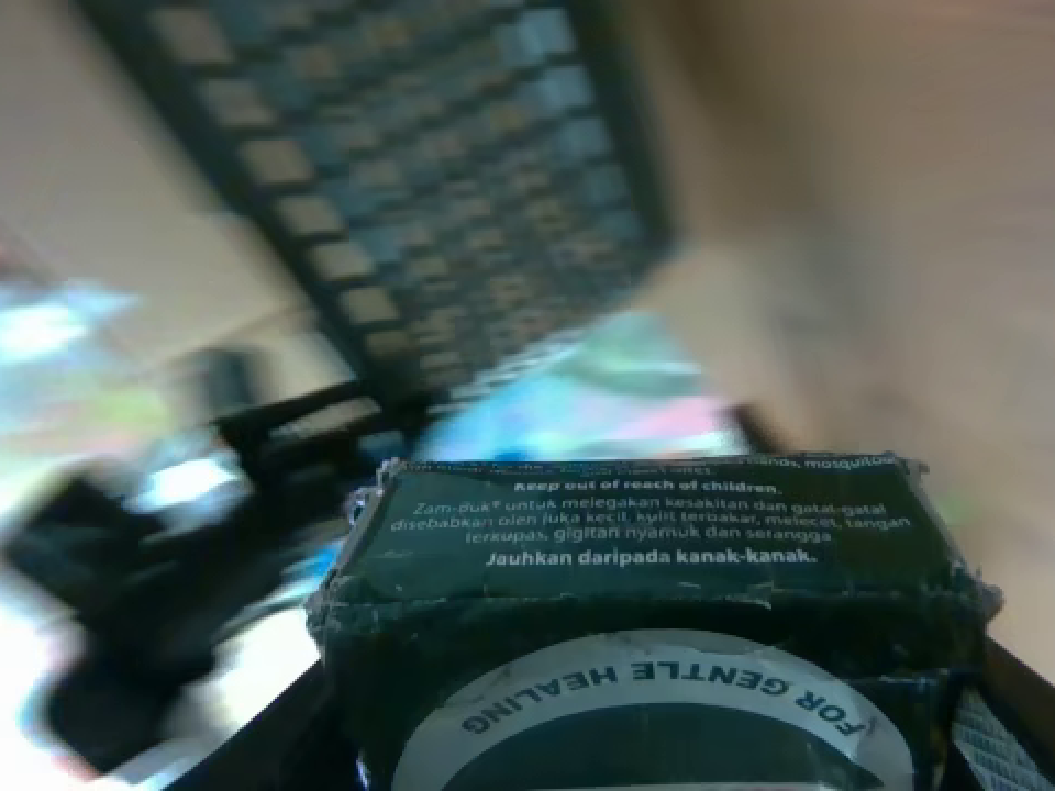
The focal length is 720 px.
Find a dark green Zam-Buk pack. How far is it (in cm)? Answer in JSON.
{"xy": [603, 625], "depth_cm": 6.1}
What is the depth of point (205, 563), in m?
0.39
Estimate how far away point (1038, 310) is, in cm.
22.3
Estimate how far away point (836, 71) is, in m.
0.27
